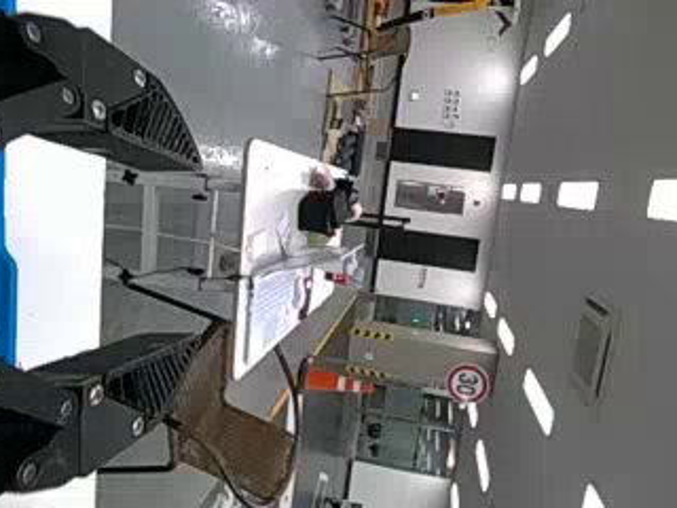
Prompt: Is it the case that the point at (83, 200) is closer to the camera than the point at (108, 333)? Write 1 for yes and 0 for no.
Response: 1

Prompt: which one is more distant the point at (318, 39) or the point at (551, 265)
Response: The point at (551, 265).

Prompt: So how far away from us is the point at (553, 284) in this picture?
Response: About 5.17m.

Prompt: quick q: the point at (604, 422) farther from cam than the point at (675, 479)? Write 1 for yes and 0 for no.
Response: 1

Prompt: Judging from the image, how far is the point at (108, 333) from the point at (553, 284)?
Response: About 4.77m.

